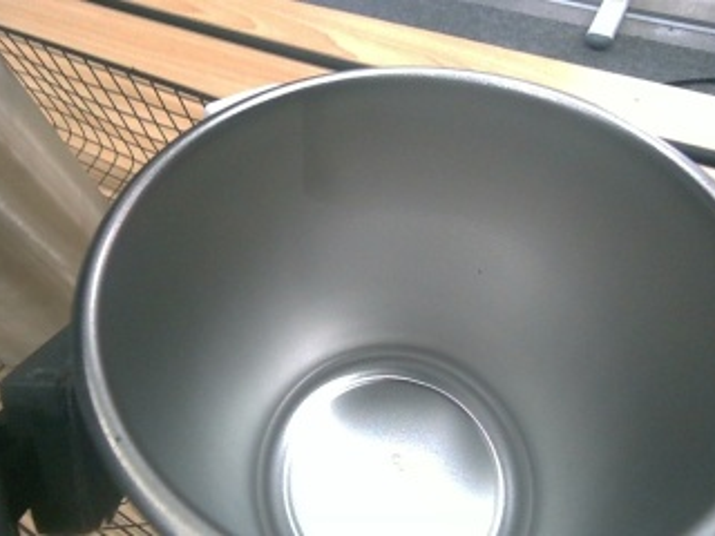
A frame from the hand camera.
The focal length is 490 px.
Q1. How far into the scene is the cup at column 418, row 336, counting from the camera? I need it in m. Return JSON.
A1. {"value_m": 0.141}

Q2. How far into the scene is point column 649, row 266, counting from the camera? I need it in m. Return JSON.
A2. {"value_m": 0.088}

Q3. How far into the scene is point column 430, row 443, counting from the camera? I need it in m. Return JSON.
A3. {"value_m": 0.129}

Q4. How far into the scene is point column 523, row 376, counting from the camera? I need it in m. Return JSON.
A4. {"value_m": 0.122}

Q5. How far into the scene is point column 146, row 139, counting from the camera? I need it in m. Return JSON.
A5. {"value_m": 0.296}

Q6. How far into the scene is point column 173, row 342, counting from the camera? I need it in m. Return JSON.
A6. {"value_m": 0.089}

